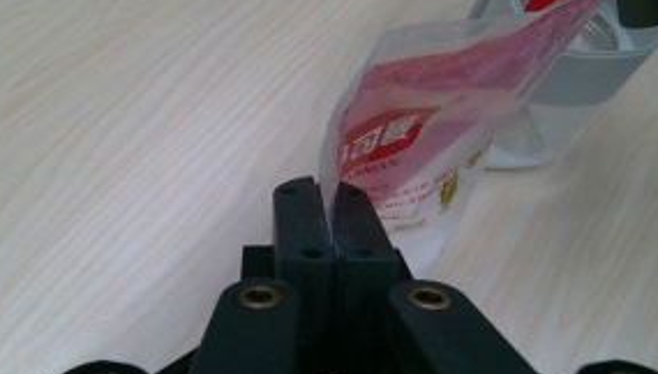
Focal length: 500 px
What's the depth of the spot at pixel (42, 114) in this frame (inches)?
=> 12.3
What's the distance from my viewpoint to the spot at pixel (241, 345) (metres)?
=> 0.064
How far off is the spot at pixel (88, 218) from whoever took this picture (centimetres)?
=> 28.0
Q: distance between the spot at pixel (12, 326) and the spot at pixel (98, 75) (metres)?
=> 0.177
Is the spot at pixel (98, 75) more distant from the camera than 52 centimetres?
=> no
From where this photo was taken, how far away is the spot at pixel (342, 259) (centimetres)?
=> 8.2
